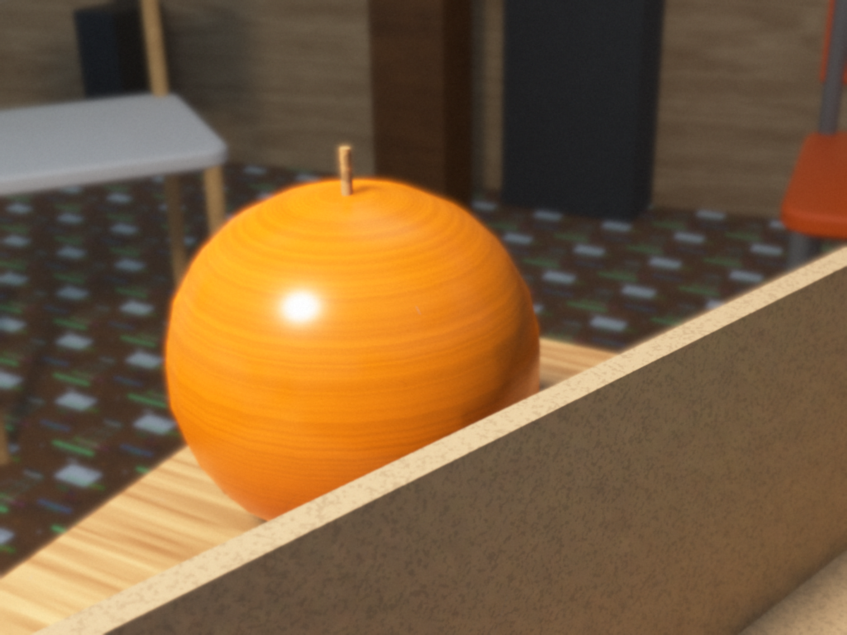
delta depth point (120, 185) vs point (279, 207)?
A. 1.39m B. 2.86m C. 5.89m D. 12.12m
B.
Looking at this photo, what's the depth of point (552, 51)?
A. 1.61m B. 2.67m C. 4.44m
B.
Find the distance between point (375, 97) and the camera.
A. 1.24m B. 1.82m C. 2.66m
C.
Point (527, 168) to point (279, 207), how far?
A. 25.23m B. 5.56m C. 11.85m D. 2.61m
D.
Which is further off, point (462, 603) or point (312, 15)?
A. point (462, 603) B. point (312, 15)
B.
